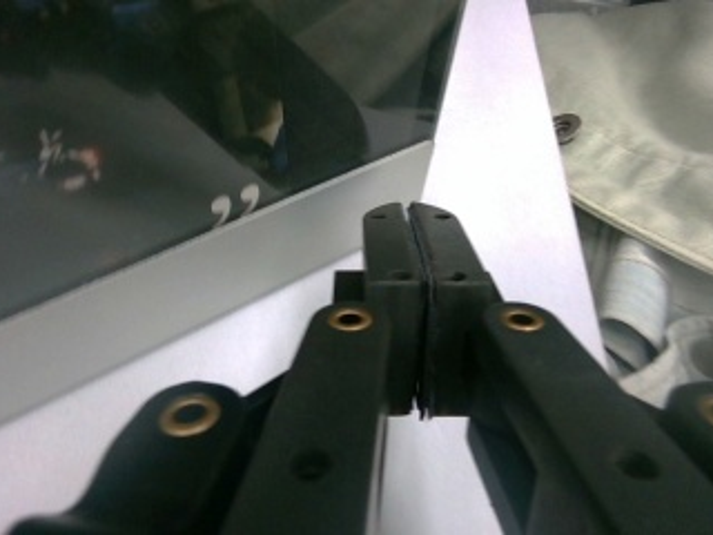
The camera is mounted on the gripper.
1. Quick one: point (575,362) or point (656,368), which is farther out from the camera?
Point (656,368).
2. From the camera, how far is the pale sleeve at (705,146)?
168 millimetres.
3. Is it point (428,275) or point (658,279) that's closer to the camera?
Point (428,275).
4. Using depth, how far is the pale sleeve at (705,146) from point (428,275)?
148 millimetres.
